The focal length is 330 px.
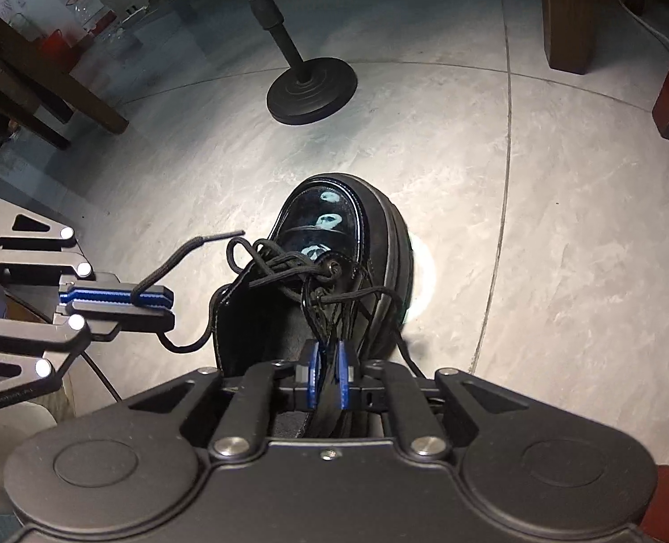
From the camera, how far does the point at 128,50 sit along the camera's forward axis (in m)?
0.775

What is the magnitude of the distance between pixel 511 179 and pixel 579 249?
84 millimetres

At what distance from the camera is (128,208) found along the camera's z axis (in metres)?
0.416

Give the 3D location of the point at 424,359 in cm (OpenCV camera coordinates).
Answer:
(6.6, 6.5, 23.3)

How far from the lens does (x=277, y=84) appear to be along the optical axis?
0.365 m

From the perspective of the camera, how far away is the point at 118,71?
72.1 cm

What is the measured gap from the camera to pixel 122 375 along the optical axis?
0.322 m

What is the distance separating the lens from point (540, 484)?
0.038m

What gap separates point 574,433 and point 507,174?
0.260m

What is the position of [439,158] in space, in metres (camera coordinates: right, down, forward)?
(0.096, -0.103, 0.282)

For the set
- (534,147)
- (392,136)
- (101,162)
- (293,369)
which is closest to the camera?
(293,369)

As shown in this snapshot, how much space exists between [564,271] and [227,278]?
30.1 centimetres

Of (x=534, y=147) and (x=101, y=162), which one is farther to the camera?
(x=101, y=162)

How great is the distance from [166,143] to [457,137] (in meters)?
0.408

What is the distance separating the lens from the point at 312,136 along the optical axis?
1.109ft

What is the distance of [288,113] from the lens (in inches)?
13.51

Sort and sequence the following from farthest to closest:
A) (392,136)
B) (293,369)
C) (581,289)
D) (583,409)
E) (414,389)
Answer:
(392,136) > (581,289) > (583,409) > (293,369) > (414,389)

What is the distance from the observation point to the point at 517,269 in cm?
23.1

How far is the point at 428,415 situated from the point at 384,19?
515 millimetres

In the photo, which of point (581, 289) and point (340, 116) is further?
point (340, 116)

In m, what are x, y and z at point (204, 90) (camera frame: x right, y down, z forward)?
(-0.210, -0.294, 0.453)

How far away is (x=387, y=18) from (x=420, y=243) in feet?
1.214
